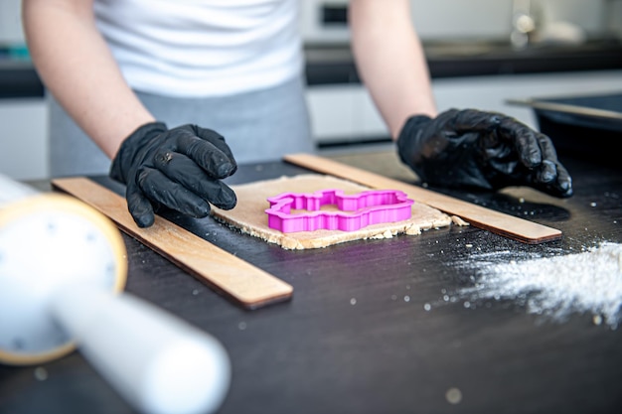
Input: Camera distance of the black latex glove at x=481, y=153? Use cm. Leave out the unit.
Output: 97.2
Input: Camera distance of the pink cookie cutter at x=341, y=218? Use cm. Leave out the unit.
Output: 83.0
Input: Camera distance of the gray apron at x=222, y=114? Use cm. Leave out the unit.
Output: 121.7
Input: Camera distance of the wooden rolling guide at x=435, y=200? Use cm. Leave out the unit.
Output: 93.4
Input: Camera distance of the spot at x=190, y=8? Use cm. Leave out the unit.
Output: 114.7
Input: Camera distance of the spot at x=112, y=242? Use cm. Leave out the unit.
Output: 63.0
